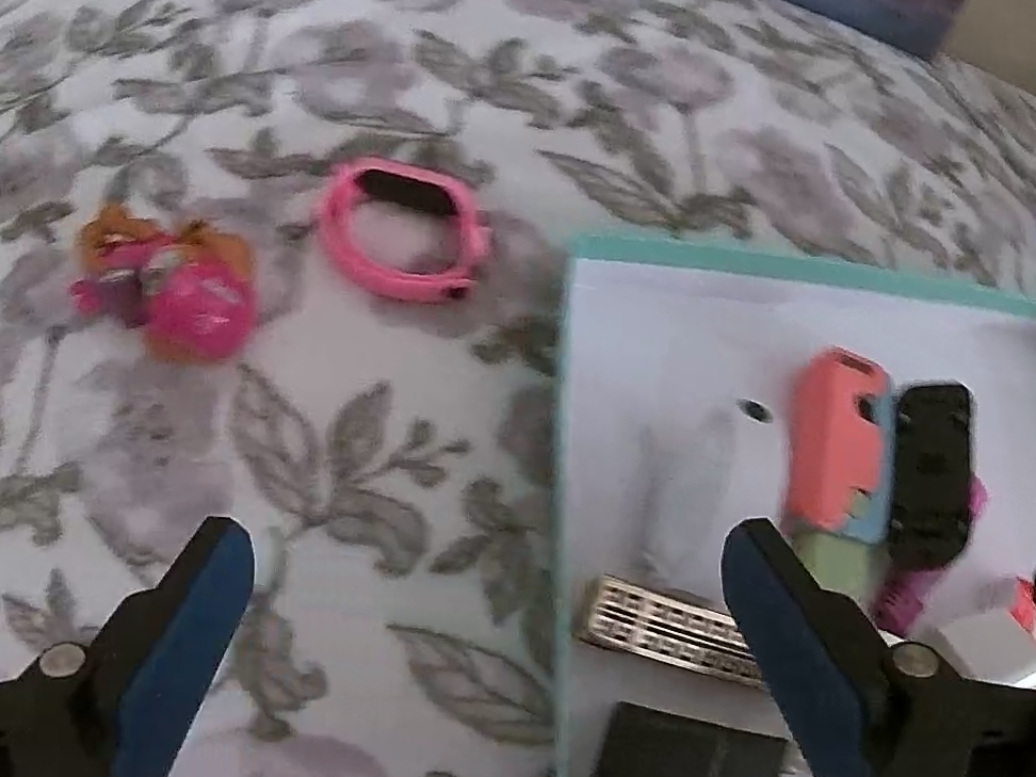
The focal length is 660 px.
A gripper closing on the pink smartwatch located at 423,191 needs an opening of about 6.4 cm.
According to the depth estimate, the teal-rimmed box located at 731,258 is 22.4 cm from the camera.
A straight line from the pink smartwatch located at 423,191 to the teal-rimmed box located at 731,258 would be 11.6 cm long.
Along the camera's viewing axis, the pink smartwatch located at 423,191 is 23.9 cm out.
